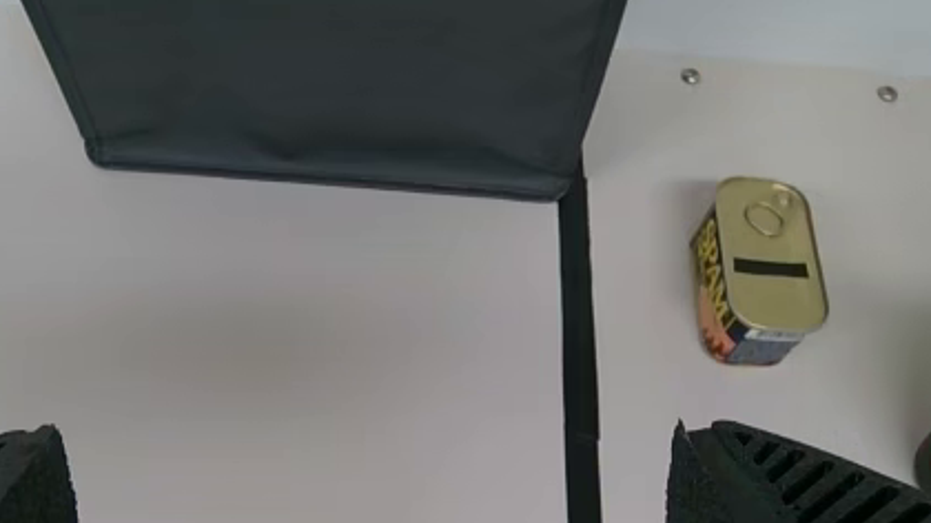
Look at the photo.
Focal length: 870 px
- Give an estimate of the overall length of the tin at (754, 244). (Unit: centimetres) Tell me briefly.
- Approximately 11 centimetres.
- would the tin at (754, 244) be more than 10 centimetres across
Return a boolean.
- False
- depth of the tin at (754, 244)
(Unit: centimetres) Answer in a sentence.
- It's roughly 48 centimetres from the lens.
